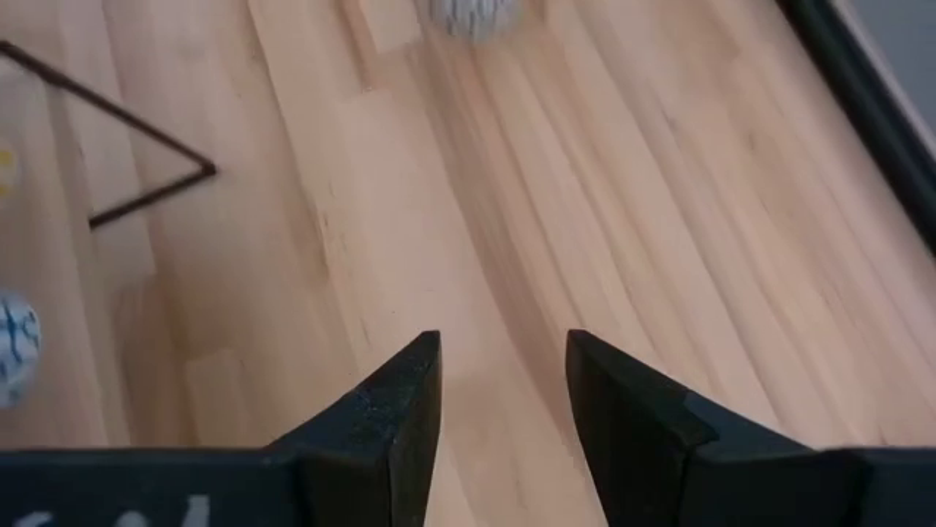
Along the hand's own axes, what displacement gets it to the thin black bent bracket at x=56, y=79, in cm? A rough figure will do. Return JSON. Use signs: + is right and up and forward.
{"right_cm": -24, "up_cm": 6, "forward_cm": 19}
